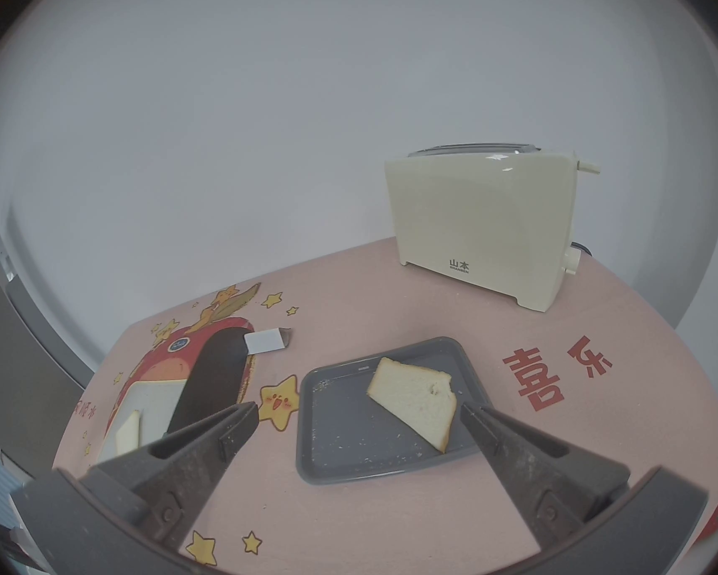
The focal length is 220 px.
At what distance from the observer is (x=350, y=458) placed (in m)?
0.140

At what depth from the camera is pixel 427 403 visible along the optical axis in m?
0.151

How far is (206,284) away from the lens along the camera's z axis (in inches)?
18.44

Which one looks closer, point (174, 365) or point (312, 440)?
point (312, 440)

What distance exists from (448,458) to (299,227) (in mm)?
419

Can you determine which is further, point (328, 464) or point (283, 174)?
point (283, 174)

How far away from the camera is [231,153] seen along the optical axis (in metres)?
0.322

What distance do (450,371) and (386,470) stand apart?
0.318 feet

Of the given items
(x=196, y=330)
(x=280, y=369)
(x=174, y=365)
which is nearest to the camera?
(x=280, y=369)

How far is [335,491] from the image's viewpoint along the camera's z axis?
0.404 ft

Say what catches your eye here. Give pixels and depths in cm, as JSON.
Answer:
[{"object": "cream toaster", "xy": [483, 220], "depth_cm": 19.9}, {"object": "dark grey plate", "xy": [344, 440], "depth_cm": 15.4}]

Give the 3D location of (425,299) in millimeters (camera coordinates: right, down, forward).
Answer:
(85, 15, 268)

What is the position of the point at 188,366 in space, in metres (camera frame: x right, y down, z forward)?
(-0.273, 0.122, 0.280)

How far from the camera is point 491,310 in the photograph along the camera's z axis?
0.734 feet

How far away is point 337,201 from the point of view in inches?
15.39

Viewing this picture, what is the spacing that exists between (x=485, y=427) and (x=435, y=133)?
426mm

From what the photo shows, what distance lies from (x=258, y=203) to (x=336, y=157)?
16.9cm

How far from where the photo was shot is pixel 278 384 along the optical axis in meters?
0.219
